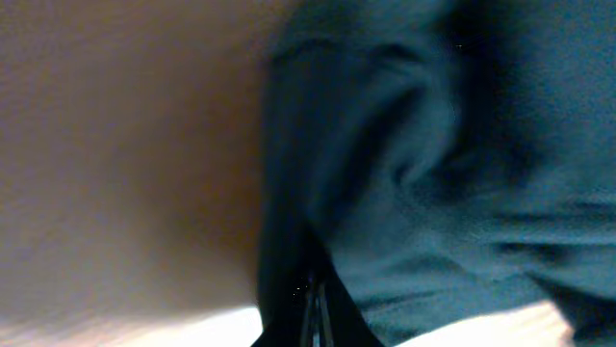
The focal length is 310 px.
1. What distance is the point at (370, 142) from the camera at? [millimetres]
89 mm
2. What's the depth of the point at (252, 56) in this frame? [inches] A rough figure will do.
3 in
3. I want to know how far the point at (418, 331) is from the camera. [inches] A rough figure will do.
5 in
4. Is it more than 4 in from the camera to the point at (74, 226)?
No
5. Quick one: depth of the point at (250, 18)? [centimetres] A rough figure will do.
7 cm
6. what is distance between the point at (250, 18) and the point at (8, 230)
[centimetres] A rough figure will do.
7 cm
